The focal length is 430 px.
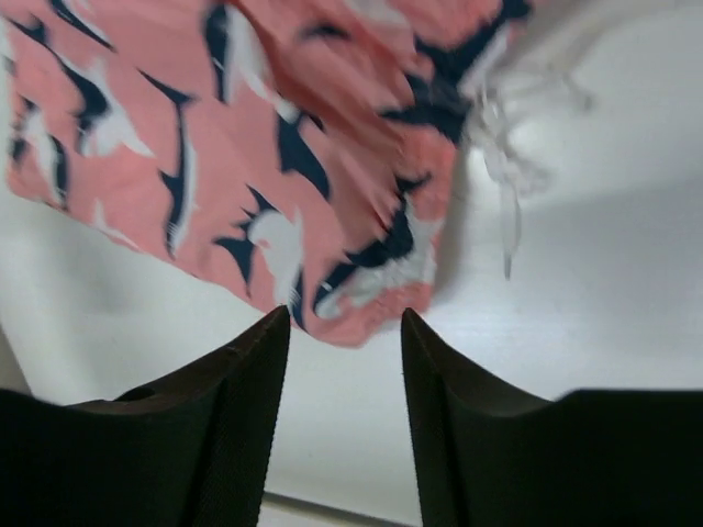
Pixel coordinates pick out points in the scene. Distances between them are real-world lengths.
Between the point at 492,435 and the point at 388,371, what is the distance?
263 mm

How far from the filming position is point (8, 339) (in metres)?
0.62

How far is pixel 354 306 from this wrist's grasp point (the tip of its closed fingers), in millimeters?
93

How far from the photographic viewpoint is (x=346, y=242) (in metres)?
0.21

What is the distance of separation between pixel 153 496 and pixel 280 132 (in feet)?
0.58

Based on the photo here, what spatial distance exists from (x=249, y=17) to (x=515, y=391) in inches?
8.40

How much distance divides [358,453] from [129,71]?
334mm

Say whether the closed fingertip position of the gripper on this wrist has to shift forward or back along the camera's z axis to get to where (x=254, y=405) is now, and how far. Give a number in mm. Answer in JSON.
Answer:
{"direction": "back", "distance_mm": 45}

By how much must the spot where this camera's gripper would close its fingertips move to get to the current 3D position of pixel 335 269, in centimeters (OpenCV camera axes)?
(-0.8, -1.4, 7.8)

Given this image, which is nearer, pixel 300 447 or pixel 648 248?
pixel 648 248

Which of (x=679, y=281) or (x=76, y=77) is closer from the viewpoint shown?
(x=679, y=281)

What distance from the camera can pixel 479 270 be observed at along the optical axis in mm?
248

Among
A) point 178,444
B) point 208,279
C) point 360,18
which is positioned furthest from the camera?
point 208,279

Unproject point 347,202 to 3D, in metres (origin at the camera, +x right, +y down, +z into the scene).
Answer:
(-0.007, -0.028, 0.208)

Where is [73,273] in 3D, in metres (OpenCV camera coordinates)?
(-0.328, 0.015, 0.485)

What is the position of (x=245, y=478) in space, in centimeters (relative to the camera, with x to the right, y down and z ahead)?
(-2.6, 4.9, 9.7)

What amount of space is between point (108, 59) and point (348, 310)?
0.25 m

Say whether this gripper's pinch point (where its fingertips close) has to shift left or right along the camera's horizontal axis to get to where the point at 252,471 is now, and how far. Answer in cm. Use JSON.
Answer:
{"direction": "left", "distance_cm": 2.0}

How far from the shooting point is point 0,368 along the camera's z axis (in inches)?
24.40

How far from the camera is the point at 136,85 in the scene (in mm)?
315

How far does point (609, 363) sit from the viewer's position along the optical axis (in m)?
0.23

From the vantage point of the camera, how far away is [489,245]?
0.24 metres

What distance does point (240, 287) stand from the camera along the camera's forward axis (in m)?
0.34

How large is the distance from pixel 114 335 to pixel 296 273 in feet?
1.09

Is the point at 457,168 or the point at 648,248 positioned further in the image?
the point at 457,168

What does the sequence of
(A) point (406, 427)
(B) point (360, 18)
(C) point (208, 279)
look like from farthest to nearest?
(C) point (208, 279) > (A) point (406, 427) > (B) point (360, 18)

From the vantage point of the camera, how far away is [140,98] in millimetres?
331
